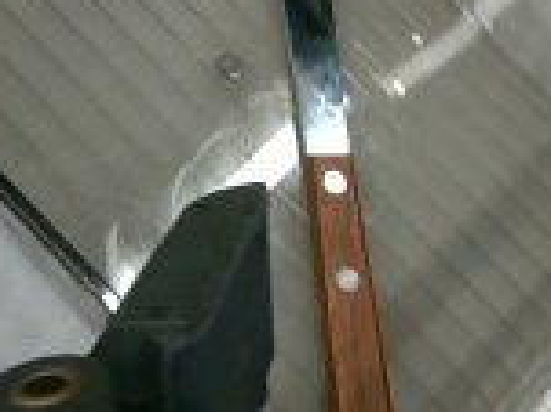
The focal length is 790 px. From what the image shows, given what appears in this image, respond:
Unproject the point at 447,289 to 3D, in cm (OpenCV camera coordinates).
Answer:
(4.9, 2.4, 22.2)

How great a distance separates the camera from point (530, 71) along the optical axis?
0.25 meters

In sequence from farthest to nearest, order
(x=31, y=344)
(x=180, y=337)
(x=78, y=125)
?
(x=78, y=125) > (x=31, y=344) > (x=180, y=337)

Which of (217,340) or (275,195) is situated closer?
(217,340)

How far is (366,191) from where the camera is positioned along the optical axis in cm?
22.9

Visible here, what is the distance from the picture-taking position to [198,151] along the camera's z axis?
8.97 inches

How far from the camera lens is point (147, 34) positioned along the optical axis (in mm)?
238

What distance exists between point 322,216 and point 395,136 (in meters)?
0.04

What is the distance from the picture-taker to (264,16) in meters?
0.24

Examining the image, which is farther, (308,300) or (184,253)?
(308,300)

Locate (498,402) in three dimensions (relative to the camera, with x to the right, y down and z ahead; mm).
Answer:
(61, 54, 212)

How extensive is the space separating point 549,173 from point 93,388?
197 mm

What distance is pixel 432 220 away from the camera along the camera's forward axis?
22.8cm

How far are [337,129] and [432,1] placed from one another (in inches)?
2.38

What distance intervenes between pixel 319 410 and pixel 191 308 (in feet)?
0.46

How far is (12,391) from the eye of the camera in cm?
7.0

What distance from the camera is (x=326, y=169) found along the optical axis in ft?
0.73

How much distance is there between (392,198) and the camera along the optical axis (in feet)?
0.75

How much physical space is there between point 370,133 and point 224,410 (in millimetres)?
165

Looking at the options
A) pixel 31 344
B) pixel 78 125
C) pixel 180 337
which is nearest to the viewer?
pixel 180 337

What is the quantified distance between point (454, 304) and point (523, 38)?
0.09 m

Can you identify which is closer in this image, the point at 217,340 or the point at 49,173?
the point at 217,340

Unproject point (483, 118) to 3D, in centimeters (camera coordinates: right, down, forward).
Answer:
(6.5, -2.7, 24.1)
